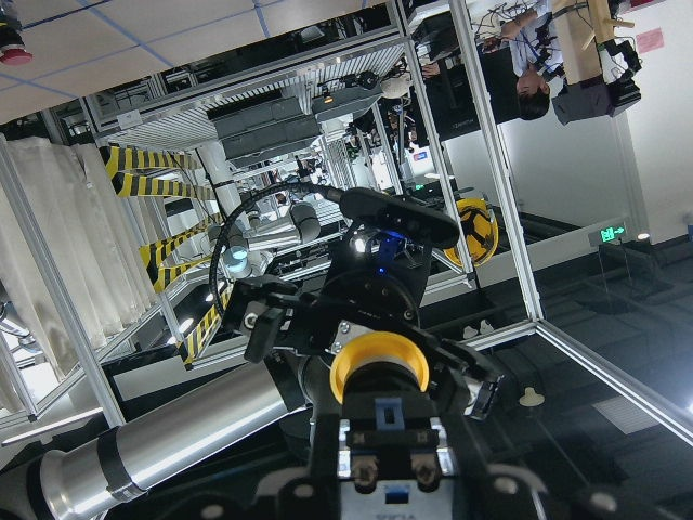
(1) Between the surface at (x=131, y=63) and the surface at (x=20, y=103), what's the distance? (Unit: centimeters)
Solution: 29.8cm.
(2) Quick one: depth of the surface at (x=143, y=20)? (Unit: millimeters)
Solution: 840mm.
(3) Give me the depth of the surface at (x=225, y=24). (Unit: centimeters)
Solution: 96.9cm.
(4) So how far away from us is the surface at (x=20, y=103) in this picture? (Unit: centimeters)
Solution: 112.8cm.
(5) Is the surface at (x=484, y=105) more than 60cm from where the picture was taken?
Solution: Yes.
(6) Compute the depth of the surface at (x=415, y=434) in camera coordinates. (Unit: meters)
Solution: 0.139m.
